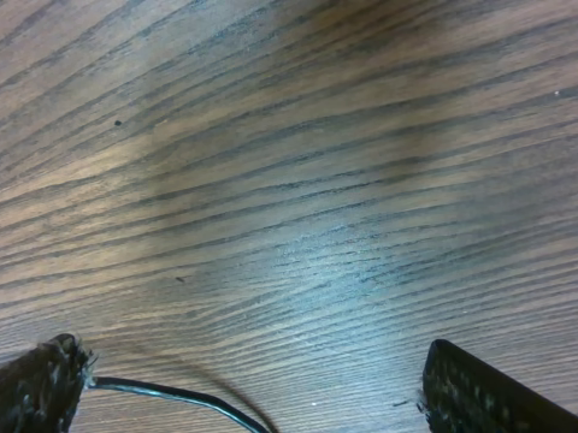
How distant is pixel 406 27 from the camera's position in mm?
102

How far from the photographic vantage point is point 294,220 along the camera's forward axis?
133 millimetres

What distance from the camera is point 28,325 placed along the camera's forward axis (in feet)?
0.553

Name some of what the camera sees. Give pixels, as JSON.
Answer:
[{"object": "thin black wire", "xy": [169, 395]}]

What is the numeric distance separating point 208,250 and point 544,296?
4.72 inches

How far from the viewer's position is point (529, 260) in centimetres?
13.6

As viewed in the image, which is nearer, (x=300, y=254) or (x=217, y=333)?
(x=300, y=254)

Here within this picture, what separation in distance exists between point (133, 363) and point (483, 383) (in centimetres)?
15.4

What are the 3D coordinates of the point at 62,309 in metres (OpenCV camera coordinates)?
(-0.098, 0.041, 0.162)

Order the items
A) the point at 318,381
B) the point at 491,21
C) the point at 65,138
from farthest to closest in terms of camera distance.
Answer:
the point at 318,381
the point at 65,138
the point at 491,21

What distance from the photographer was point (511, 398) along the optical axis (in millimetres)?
68

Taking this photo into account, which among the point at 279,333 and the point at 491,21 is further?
the point at 279,333

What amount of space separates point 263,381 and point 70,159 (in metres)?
0.124

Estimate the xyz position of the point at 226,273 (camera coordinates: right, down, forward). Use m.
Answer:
(-0.024, 0.022, 0.146)

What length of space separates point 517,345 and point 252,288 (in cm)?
10.4

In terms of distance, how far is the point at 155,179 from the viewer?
5.04 inches

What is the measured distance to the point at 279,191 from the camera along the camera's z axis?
12.8 cm

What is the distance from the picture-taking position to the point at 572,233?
13.0cm
